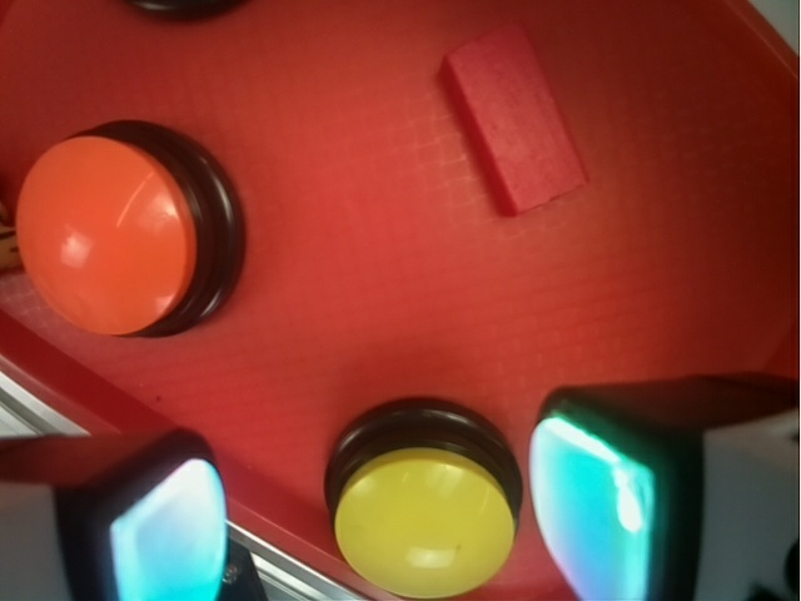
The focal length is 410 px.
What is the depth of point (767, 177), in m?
0.152
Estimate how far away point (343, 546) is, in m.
0.162
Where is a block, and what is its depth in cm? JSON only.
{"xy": [493, 75], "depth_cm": 13.8}
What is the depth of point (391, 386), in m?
0.180
